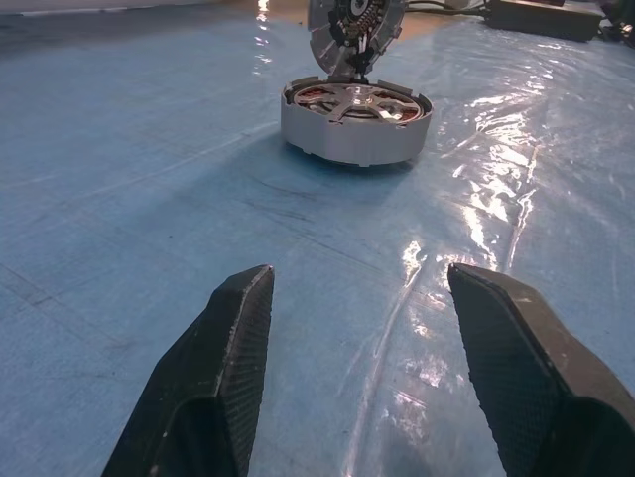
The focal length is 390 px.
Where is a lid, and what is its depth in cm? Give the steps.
Location: (351, 30)
Edge pixels: (311, 39), (391, 39)
Apparent size = 391 - 311 = 80 px
True size ≈ 5.1 cm
Distance = focal length * true size / apparent size = 390 * 5.1 / 80 = 24.9 cm
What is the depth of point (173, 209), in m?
0.18
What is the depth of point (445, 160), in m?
0.25
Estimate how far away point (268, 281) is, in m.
0.11
